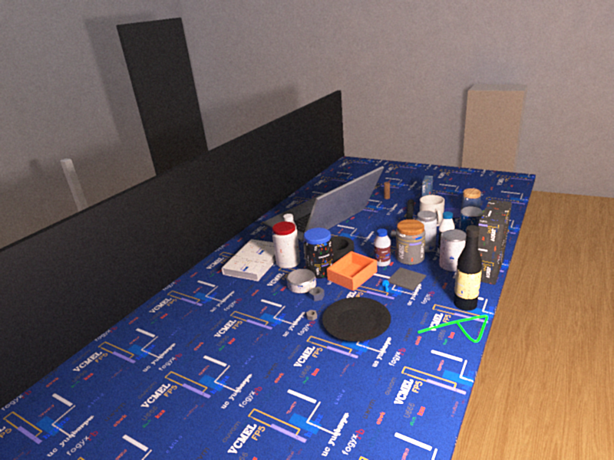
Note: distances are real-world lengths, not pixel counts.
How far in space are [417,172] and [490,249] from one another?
893 millimetres

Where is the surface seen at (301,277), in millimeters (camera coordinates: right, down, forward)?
(-17, 142, 1291)

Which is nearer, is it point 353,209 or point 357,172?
point 353,209

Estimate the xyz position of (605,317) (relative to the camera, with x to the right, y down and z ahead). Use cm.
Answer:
(142.9, 41.7, 209.3)

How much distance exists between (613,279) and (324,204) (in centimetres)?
185.2

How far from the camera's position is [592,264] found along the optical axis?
2470 millimetres

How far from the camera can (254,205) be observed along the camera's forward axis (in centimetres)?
170.8

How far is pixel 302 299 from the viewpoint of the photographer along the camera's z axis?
1.256 m

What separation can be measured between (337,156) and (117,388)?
157.5cm

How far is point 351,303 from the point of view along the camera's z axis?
1201mm

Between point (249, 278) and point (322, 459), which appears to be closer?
point (322, 459)

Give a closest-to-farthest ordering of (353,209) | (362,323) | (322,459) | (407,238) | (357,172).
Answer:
(322,459) < (362,323) < (407,238) < (353,209) < (357,172)

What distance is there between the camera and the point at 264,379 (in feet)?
3.294

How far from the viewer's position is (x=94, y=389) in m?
1.021

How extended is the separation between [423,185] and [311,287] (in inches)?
26.61

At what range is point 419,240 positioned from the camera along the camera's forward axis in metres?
1.317

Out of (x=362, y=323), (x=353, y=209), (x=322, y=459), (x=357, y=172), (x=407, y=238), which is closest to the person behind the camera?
(x=322, y=459)

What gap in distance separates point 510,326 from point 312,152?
1255 millimetres

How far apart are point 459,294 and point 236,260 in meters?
0.695

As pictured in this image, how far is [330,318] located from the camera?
1154 millimetres

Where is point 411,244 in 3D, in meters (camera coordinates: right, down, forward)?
(0.317, 0.045, 1.321)

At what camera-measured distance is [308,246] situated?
1.289 meters
